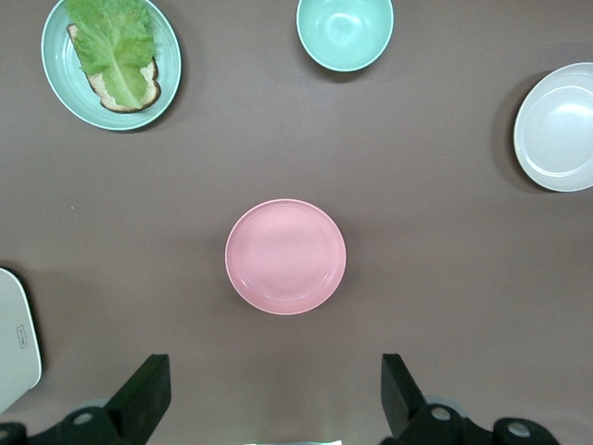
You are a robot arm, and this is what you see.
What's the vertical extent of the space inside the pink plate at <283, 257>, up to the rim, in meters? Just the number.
0.020

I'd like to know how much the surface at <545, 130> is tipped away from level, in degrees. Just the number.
1

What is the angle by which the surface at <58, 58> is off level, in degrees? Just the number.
14

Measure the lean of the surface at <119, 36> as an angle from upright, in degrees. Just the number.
86

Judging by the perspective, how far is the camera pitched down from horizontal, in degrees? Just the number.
79

